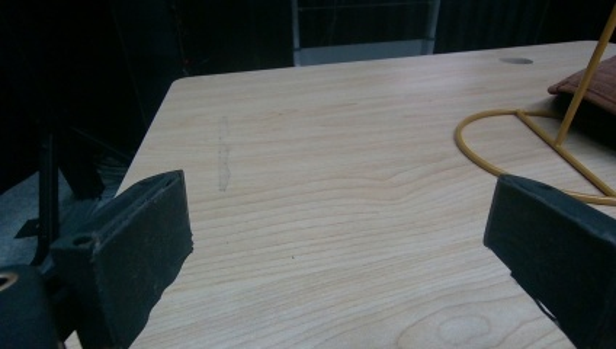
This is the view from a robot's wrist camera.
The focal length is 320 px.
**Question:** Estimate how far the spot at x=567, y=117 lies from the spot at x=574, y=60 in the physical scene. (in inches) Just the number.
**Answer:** 14.2

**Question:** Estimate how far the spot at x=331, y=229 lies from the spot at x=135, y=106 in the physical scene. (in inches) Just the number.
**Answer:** 54.7

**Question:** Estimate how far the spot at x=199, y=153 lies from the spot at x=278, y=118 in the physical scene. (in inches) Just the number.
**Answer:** 4.0

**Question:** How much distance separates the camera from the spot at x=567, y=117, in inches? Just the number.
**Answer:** 10.1

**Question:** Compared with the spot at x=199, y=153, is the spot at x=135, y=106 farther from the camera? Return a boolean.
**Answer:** true

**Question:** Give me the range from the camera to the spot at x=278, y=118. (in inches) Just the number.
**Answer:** 13.9

